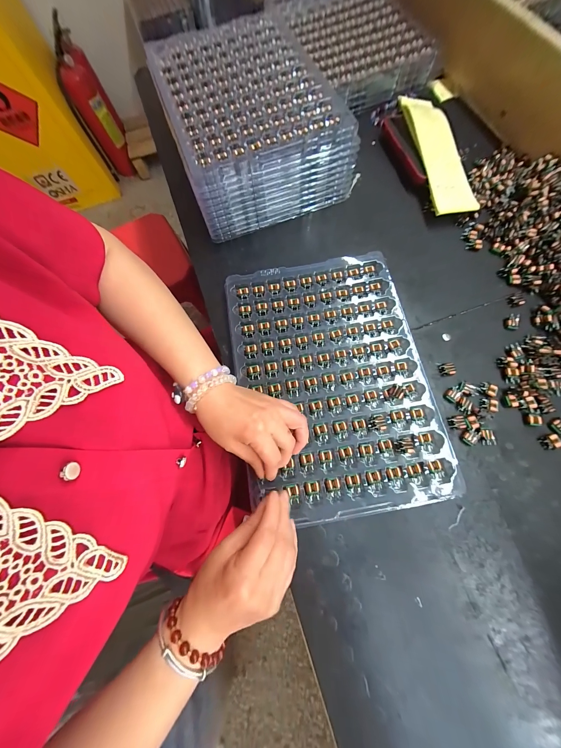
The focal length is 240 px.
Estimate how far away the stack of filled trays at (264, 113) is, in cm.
41.1
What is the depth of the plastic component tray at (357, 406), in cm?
31.7
